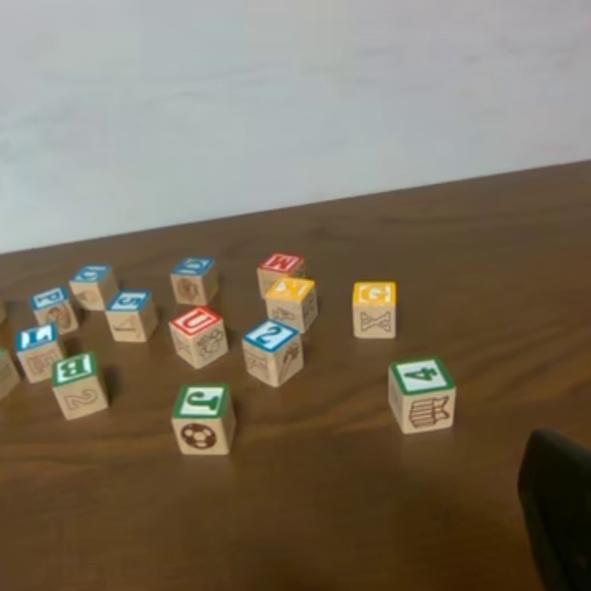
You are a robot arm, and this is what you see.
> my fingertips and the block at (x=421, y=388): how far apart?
231 mm in a straight line.
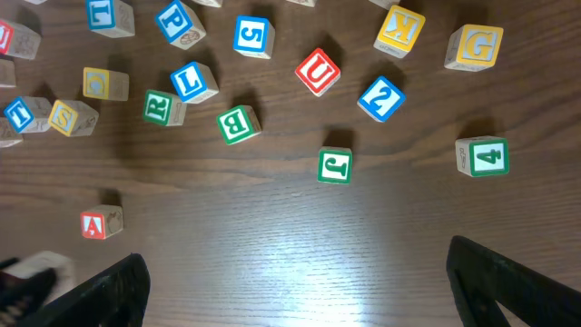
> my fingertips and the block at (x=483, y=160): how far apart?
230 mm in a straight line.
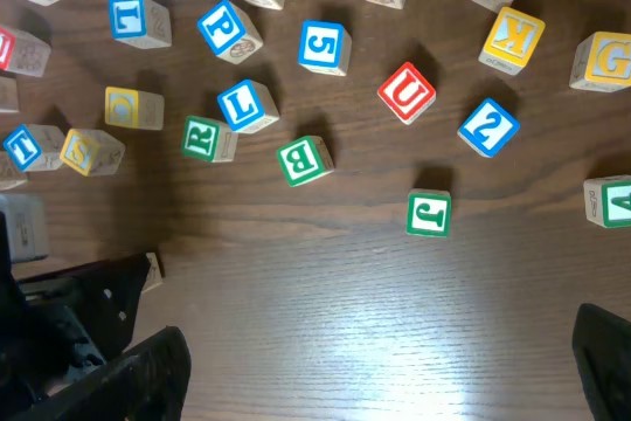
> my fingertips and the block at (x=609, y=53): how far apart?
247 mm in a straight line.
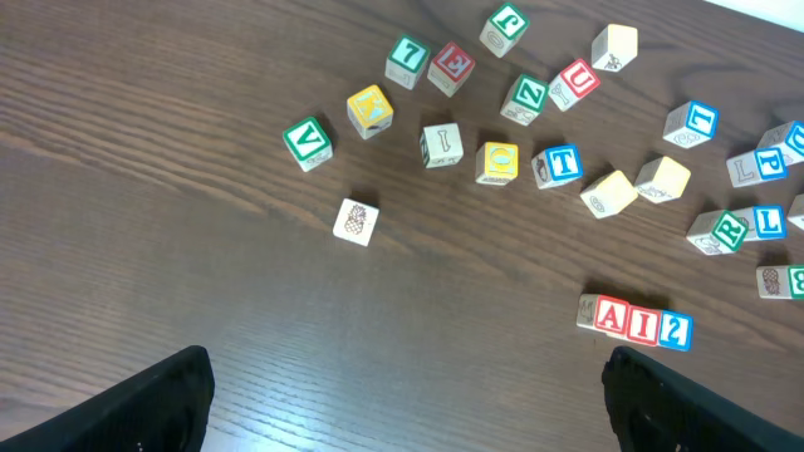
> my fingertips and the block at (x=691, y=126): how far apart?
413 mm in a straight line.
